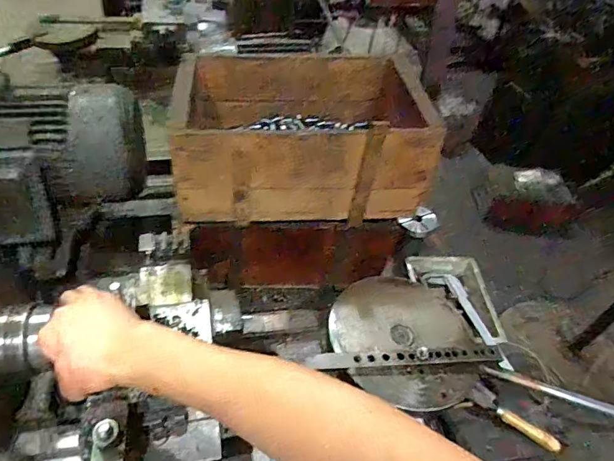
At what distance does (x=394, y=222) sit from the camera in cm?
78.5

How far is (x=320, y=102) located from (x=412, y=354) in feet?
1.43

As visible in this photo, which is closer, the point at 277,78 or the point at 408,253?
the point at 277,78

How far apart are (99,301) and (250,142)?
0.28 meters

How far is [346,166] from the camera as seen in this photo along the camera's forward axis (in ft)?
1.95

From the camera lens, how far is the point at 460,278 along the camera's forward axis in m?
0.83

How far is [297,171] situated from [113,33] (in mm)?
933

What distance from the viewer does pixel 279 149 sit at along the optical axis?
57.1cm

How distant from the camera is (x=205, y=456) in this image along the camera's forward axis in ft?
1.28

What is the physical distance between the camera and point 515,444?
644 mm

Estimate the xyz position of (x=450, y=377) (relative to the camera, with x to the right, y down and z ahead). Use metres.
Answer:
(0.172, 0.177, 0.539)

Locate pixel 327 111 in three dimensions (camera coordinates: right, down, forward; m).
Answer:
(0.034, -0.206, 0.754)

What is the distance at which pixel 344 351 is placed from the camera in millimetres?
546

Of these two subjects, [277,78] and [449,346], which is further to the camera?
[277,78]

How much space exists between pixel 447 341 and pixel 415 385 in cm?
7.9

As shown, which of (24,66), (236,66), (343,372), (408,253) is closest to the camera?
(343,372)

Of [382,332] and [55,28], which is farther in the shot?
[55,28]

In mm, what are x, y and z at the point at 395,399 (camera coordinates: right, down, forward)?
(102, 197, 516)

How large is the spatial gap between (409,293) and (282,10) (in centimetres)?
94.8

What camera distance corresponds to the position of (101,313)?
0.35 metres

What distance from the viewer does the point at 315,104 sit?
0.75 metres

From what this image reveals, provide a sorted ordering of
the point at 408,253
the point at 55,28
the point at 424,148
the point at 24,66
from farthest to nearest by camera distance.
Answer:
the point at 24,66 > the point at 55,28 > the point at 408,253 > the point at 424,148

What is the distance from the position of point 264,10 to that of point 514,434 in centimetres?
115.6
